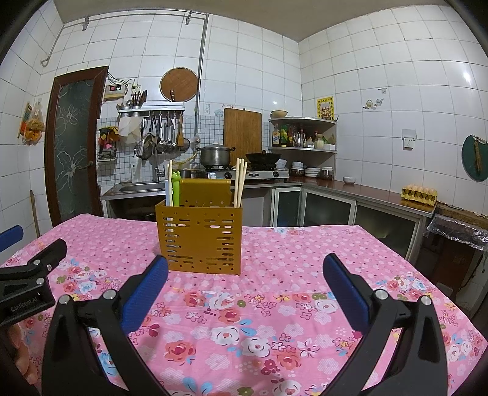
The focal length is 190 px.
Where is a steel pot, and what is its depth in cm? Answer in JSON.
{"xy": [214, 154], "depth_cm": 137.8}
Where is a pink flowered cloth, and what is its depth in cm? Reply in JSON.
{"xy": [270, 330], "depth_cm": 20.3}
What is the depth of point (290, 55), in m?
1.90
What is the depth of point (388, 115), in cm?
118.3
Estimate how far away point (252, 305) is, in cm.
25.0
